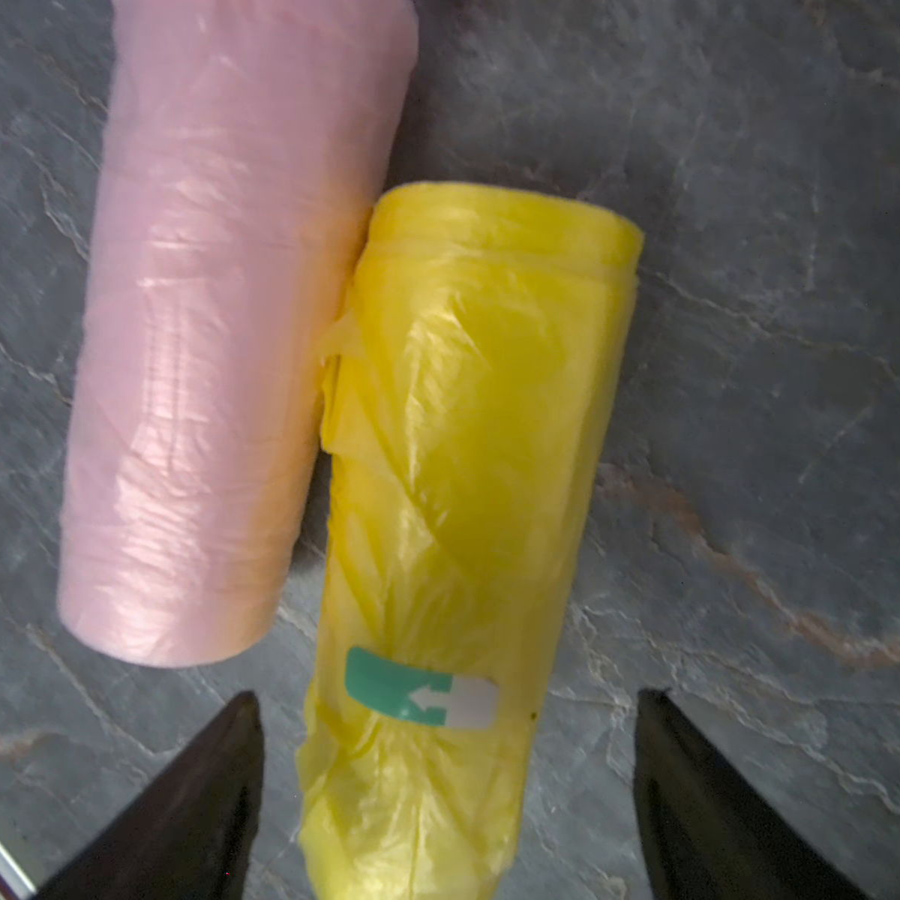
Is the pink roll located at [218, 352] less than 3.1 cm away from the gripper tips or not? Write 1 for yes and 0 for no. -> 0
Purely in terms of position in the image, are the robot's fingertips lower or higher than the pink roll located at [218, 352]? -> lower
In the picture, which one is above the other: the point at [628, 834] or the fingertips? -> the fingertips
